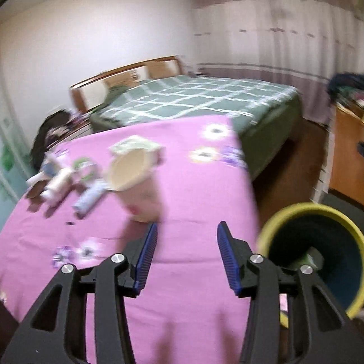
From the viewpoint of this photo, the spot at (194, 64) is 293.4 cm away.
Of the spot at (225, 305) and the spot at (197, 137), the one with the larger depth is the spot at (197, 137).
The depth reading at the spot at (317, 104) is 180.3 cm.
